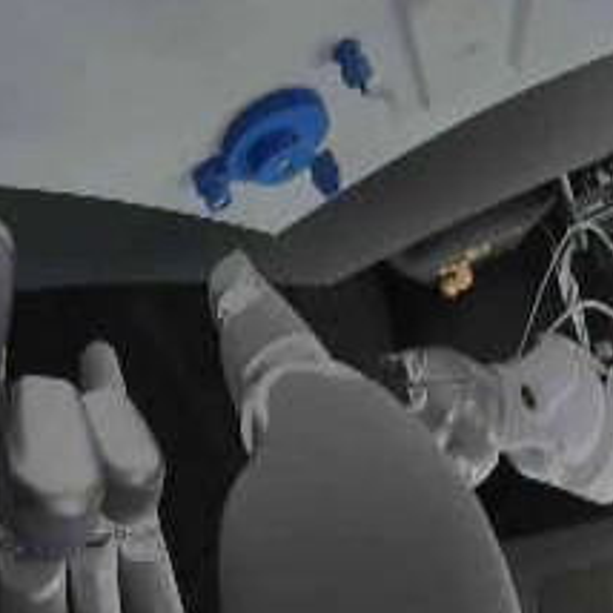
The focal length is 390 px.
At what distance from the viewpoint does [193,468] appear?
78.0 cm

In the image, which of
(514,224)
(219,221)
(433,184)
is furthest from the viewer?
(514,224)

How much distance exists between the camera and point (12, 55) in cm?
9.4

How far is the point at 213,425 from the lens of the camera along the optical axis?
89.0cm

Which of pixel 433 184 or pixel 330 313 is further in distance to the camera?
pixel 330 313

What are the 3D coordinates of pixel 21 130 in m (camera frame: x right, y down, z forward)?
(-0.103, -0.062, 0.121)

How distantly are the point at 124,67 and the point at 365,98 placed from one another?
5.52 inches

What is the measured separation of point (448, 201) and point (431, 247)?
3.033 ft

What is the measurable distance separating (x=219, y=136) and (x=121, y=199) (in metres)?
0.062

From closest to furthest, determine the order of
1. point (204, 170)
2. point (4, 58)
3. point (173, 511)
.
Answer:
point (4, 58) → point (204, 170) → point (173, 511)

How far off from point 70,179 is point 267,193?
151 millimetres

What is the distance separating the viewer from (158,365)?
2.594 ft

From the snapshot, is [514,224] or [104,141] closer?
[104,141]

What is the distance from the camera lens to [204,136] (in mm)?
191

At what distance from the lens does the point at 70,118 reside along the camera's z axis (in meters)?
0.132

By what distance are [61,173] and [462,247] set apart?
56.51 inches

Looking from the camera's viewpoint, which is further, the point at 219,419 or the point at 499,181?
the point at 219,419

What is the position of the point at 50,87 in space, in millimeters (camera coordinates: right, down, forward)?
(-84, -69, 114)

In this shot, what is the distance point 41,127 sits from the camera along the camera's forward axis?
0.416 feet

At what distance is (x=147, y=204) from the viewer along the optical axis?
0.729ft

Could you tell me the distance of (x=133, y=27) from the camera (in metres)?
0.114

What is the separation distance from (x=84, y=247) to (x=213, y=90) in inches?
5.35

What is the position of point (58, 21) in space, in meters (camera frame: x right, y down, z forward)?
(-0.068, -0.076, 0.095)
